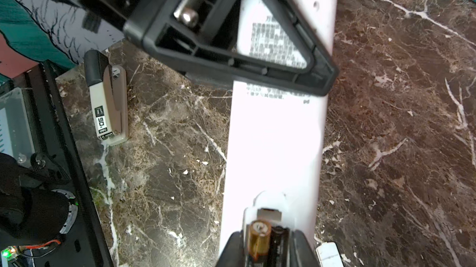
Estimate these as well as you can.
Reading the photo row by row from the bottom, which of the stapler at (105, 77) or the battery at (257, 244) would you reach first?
the battery
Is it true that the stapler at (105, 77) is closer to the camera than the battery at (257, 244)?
no
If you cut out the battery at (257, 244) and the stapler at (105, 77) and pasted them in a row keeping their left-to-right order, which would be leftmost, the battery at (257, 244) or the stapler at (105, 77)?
the stapler
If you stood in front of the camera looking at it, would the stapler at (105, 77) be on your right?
yes
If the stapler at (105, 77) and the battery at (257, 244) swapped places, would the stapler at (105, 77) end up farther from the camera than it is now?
no
